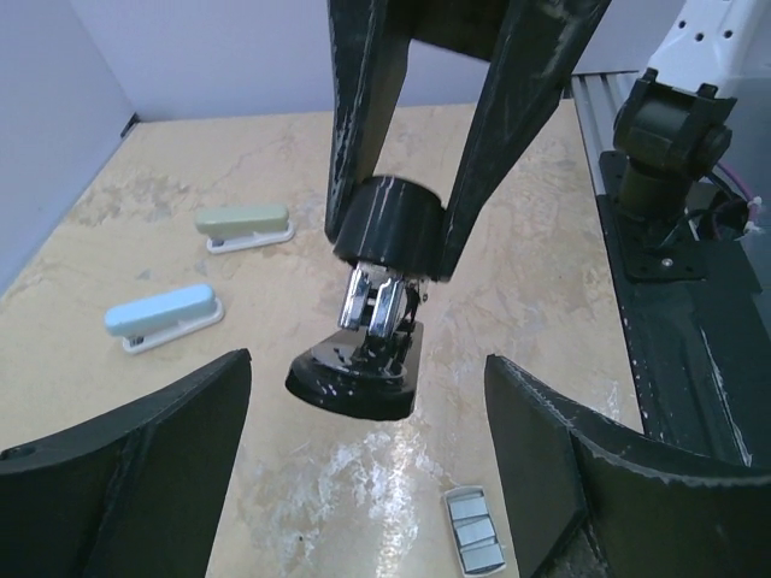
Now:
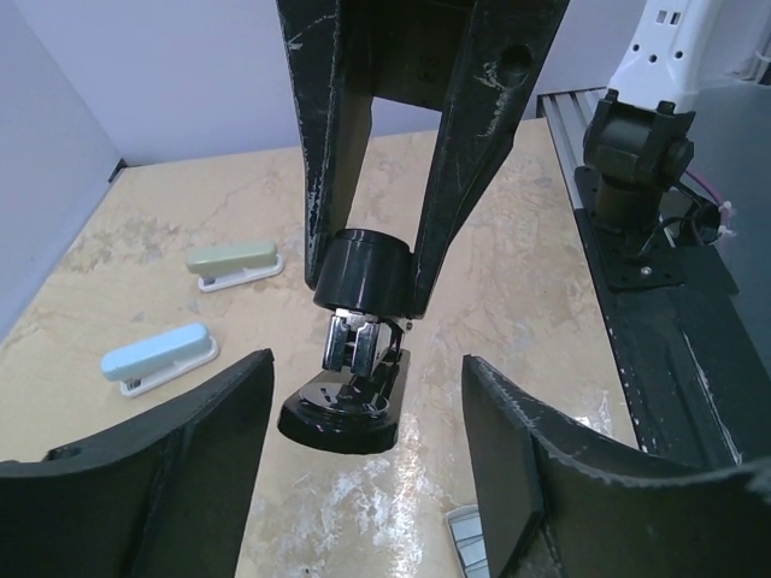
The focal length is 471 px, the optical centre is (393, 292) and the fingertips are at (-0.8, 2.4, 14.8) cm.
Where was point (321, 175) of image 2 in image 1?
[352, 111]
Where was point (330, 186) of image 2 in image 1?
[361, 125]
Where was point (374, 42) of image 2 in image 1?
out of view
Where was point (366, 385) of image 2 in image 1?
[380, 349]
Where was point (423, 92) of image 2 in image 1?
[467, 35]
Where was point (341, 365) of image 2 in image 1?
[359, 324]
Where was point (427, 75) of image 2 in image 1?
[473, 14]
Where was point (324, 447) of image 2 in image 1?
[335, 409]
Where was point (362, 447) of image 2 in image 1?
[375, 412]
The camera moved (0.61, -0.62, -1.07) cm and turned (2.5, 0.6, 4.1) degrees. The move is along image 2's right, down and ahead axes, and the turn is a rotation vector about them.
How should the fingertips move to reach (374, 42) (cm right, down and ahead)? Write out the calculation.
Match in image 1: out of view, so can't triangulate
Depth by eye ≈ 13.8 cm
Right of the camera = (x − centre x) × depth / focal length = (374 − 393) × 13.8 / 471 = -0.6 cm
Down from the camera = (y − centre y) × depth / focal length = (42 − 292) × 13.8 / 471 = -7.3 cm
Offset = (right, down, depth) − fingertips = (-0.6, -7.3, 13.8) − (-0.8, 2.4, 14.8) = (0.2, -9.7, -1.0) cm
Between the fingers? no
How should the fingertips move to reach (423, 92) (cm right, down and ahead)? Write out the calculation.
Match in image 1: (467, 35)
Lens distortion: small
Corrected for the turn = (467, 35) rotated by (-2.5, -0.6, -4.1) degrees = (443, 57)
Parallax in y = 57 − 92 = -35 px
Pixels from centre = 57 − 292 = -235 px
Depth = (focal length × move down − pixels from centre × move ahead) / parallax = (471 × (-0.62) − (-235) × (-1.07)) / (-35) = (-292.02 − 251.45) / (-35) = -543.47 / (-35) = 15.5 cm
Right of the camera = (x − centre x) × depth / focal length = (423 − 393) × 15.5 / 471 = 1.0 cm
Down from the camera = (y − centre y) × depth / focal length = (92 − 292) × 15.5 / 471 = -6.6 cm
Offset = (right, down, depth) − fingertips = (1.0, -6.6, 15.5) − (-0.8, 2.4, 14.8) = (1.8, -9.0, 0.7) cm
Between the fingers? no
